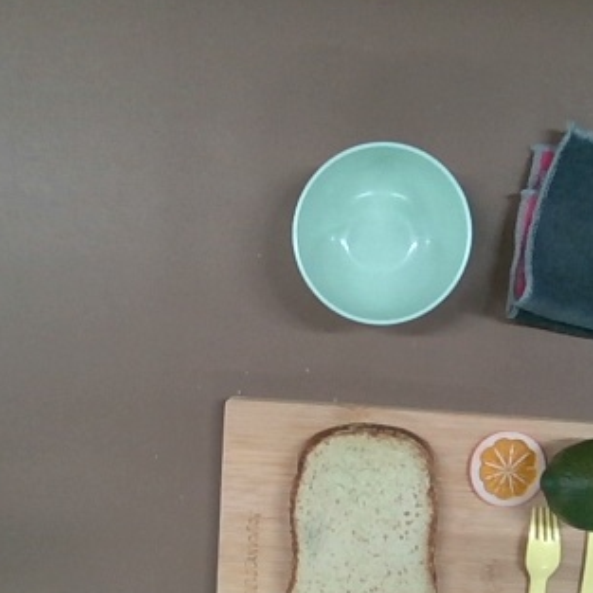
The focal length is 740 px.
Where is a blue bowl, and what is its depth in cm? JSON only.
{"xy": [379, 230], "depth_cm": 53.7}
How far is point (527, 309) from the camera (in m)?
0.51
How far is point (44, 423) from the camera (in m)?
0.57
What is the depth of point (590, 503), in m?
0.50
